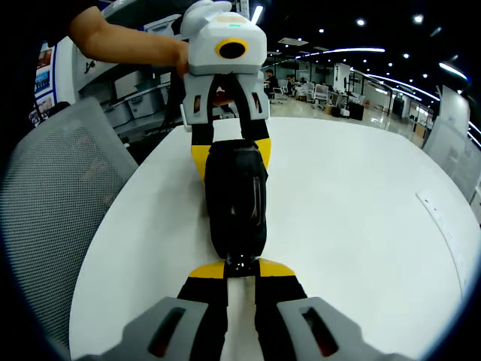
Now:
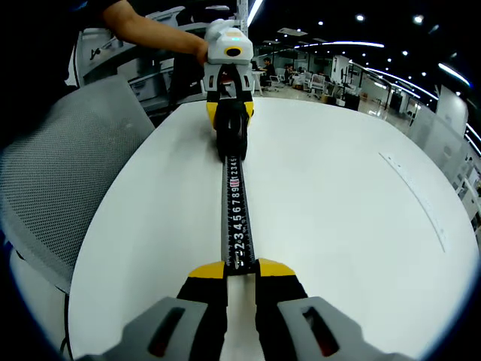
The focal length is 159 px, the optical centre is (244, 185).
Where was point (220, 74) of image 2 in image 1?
[212, 92]
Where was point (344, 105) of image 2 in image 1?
[349, 115]
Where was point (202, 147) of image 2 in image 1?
[192, 214]
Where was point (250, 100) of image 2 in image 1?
[265, 136]
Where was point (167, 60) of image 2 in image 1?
[165, 74]
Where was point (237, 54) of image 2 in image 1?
[238, 54]
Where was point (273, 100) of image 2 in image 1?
[285, 120]
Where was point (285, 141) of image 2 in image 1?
[315, 197]
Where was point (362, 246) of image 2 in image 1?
out of view
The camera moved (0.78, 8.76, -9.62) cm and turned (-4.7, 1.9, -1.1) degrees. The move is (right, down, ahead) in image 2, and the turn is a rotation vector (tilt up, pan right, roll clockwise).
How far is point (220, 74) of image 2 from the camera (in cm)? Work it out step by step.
Same point in image 1: (212, 92)
Lens distortion: too large to triangulate
Depth by eye ~ 23.9 cm
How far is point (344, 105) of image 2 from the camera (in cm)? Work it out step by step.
Same point in image 1: (349, 115)
Lens distortion: too large to triangulate
Depth by eye ~ 347.6 cm
